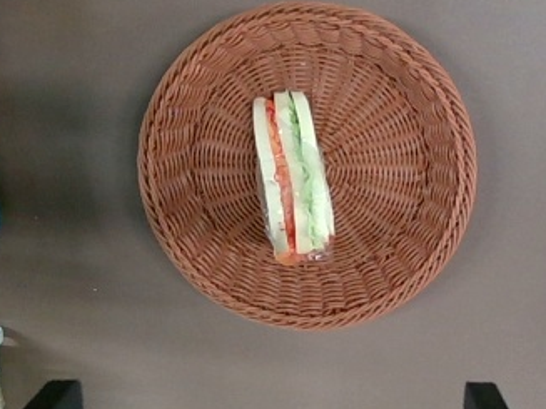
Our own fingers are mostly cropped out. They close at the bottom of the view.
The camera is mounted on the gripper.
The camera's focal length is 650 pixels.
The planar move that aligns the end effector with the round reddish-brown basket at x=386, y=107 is 7 centimetres right and 5 centimetres up.
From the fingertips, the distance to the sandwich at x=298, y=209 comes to 35 centimetres.
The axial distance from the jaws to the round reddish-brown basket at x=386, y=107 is 43 centimetres.
